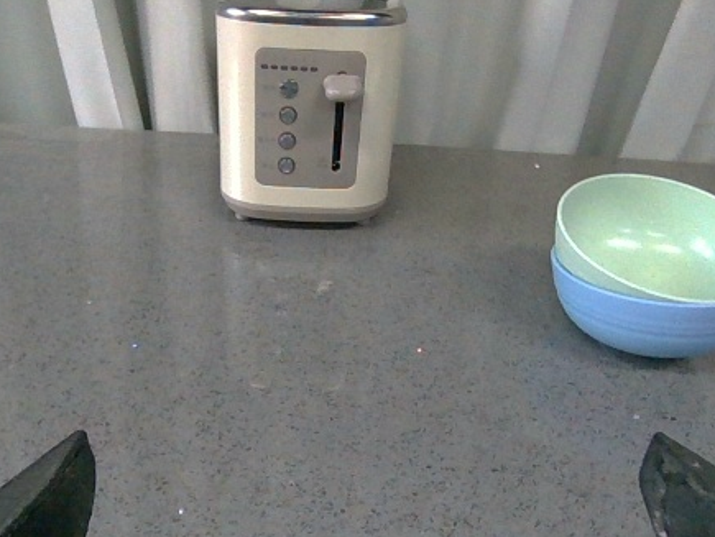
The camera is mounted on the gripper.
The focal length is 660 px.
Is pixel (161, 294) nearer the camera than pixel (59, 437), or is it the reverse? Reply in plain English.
It looks like pixel (59, 437) is nearer.

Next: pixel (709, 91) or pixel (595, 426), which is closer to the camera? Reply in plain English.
Pixel (595, 426) is nearer the lens.

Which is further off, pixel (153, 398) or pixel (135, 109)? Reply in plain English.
The farther one is pixel (135, 109).

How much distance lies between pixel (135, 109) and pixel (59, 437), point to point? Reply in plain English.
The distance is about 55.7 cm.

